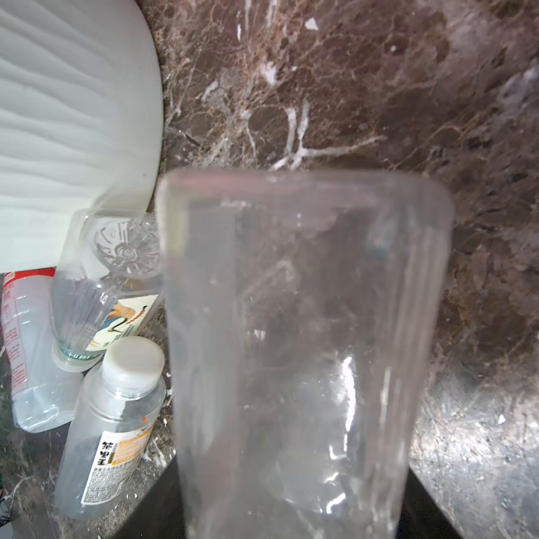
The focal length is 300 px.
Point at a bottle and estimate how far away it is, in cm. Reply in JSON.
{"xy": [121, 399], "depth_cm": 20.3}
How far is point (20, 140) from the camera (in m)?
0.155
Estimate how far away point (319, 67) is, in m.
0.159
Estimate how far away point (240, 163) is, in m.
0.192
